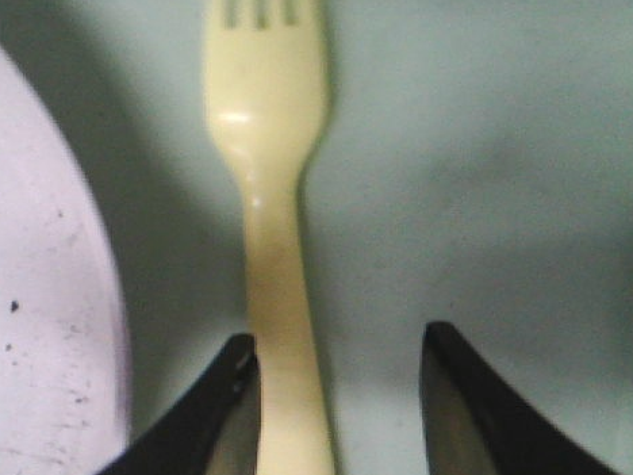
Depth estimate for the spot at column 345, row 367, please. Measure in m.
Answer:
0.159 m
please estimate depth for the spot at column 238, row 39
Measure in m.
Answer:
0.143 m
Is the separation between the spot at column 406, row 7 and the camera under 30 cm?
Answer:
Yes
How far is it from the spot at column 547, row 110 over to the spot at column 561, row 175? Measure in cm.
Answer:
1.5 cm
